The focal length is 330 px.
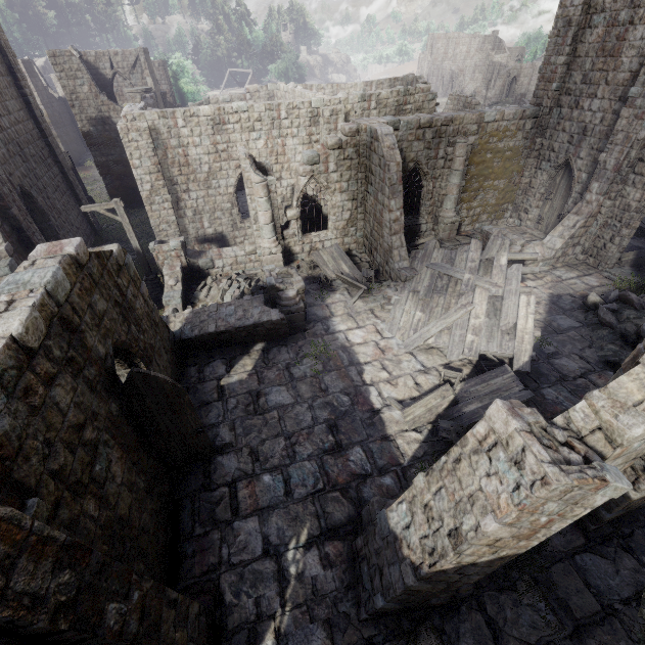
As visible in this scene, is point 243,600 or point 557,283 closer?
point 243,600

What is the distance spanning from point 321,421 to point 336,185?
11305mm

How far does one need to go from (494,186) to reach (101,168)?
2933 cm

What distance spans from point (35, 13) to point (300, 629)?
104 m

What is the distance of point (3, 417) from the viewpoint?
12.0ft

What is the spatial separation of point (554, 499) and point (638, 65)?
57.7 feet

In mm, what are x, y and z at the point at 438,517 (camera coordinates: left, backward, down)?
(-1910, -5404, 3227)

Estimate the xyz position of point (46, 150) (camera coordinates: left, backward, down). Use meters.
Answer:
(16.01, -19.00, -9.97)

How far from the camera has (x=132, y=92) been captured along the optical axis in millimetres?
24838

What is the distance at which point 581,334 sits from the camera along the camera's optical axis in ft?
40.1

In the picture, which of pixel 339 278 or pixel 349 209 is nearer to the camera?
pixel 339 278

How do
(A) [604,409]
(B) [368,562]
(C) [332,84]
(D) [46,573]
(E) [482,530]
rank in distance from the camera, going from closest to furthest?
1. (D) [46,573]
2. (E) [482,530]
3. (A) [604,409]
4. (B) [368,562]
5. (C) [332,84]

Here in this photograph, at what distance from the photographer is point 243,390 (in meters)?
10.8

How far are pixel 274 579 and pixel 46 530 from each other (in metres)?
5.17

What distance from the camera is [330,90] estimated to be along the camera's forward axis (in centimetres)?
2516

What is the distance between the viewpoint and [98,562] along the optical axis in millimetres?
3839

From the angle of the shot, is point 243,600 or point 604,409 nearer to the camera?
point 604,409

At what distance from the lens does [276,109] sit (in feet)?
54.0

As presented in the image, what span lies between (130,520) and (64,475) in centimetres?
206

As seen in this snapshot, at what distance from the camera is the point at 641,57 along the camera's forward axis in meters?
12.6

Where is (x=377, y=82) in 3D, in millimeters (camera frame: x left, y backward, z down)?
(-4376, -25952, -19060)

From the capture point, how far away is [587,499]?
14.5 feet

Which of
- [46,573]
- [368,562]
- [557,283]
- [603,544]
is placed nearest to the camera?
[46,573]
